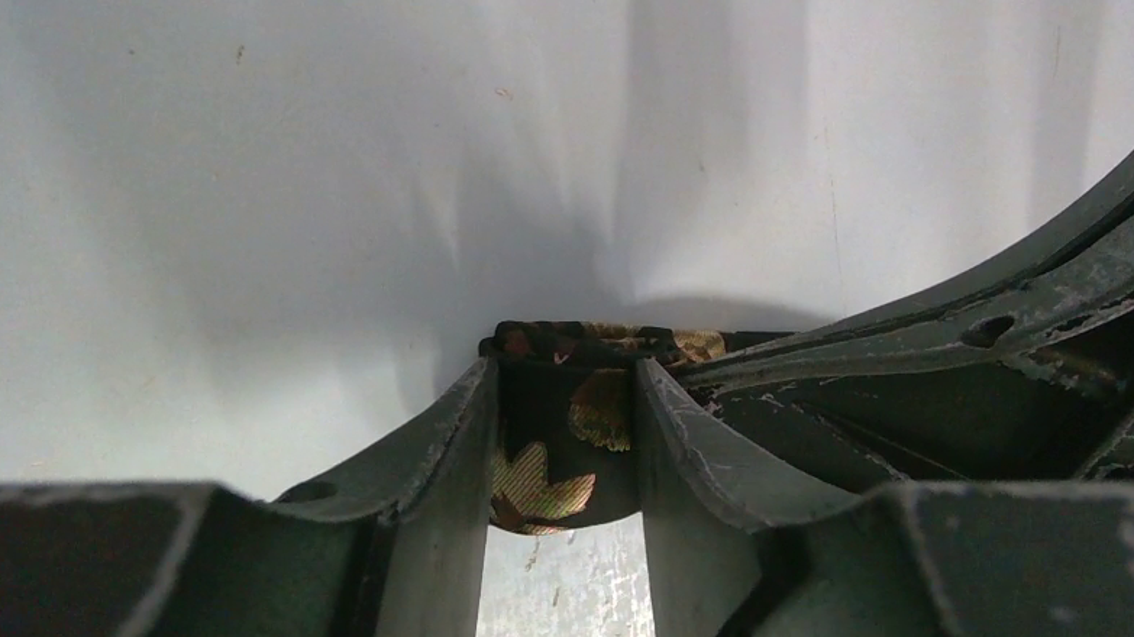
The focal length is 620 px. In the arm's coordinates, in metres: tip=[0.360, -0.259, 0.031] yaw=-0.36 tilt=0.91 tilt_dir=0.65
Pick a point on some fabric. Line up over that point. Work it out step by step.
Fabric: pixel (565, 462)
Spot straight below the gripper: (566, 370)
Gap right in the image ~ -0.007 m
Gap up in the image ~ -0.019 m
Image right, in the arm's axes = (cos(yaw), sin(yaw)) = (cos(-0.36), sin(-0.36)) = (0.936, -0.352)
Image up, in the arm's axes = (-sin(yaw), cos(yaw)) = (0.352, 0.936)
Move = gap right * image right + gap up * image up = -0.007 * (0.936, -0.352) + (-0.019) * (0.352, 0.936) = (-0.013, -0.015) m
Target = tip + move = (0.360, -0.259) + (-0.013, -0.015) = (0.347, -0.274) m
Length of the move = sqrt((-0.013)**2 + (-0.015)**2) = 0.01985 m
Lined up to begin with (within 0.02 m)? 0.01985 < 0.02, so yes
